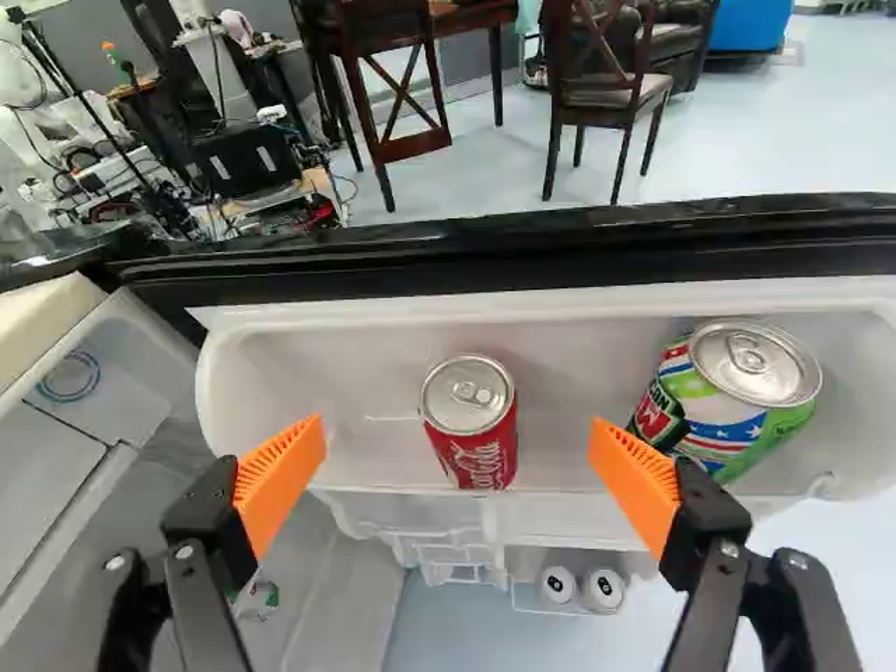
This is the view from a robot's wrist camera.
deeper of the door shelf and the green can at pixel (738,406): The door shelf.
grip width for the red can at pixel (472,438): 4.9 cm.
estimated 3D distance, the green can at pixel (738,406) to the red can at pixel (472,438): 12.2 cm.
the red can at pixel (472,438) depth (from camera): 17.3 cm.
